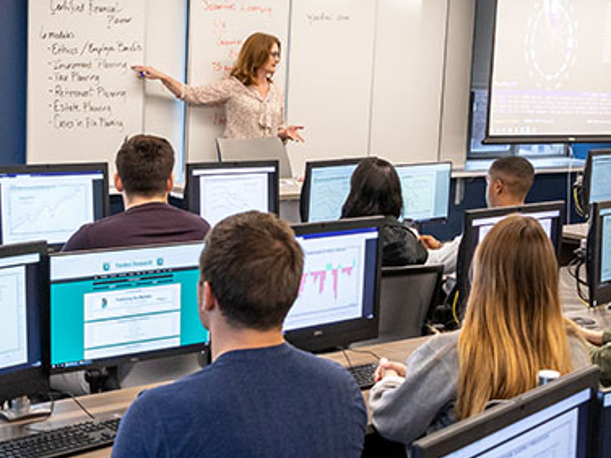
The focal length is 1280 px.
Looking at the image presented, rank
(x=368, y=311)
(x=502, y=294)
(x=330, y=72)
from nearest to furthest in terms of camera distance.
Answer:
(x=502, y=294) < (x=368, y=311) < (x=330, y=72)

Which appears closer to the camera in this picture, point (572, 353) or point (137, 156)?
point (572, 353)

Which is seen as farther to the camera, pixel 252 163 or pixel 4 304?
pixel 252 163

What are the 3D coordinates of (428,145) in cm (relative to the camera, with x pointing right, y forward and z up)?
(103, 1069, 70)

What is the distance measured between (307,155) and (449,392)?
6.93 metres

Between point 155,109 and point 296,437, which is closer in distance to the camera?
point 296,437

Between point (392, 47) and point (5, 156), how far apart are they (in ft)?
11.4

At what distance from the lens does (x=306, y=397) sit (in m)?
2.37

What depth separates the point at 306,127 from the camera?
965 centimetres

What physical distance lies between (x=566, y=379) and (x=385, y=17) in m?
8.29

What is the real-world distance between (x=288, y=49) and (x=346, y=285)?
211 inches

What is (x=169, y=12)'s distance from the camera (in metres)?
8.55

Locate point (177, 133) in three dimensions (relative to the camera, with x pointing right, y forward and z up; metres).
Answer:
(-0.86, 8.71, 0.64)

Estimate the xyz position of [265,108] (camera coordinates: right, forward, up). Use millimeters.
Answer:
(-267, 8669, 814)

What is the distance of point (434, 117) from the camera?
10.7 m

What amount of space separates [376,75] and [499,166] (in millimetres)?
4206

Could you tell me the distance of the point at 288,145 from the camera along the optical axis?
941 centimetres

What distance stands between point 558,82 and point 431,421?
28.4 feet

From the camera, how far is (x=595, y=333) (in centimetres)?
479

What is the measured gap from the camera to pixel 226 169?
220 inches

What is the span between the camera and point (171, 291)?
3.57 meters

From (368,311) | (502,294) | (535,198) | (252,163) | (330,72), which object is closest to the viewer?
(502,294)

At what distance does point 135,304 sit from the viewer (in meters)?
3.49
